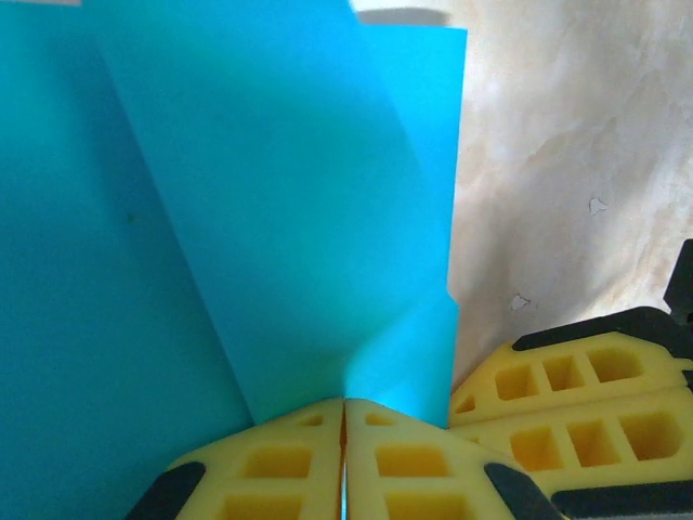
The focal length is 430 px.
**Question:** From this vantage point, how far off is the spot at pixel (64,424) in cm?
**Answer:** approx. 5.8 cm

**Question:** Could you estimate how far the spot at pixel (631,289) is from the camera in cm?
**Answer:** approx. 20.7 cm

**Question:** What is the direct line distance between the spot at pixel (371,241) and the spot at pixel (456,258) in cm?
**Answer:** approx. 3.3 cm

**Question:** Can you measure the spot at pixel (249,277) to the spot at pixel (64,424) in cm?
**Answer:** approx. 3.2 cm

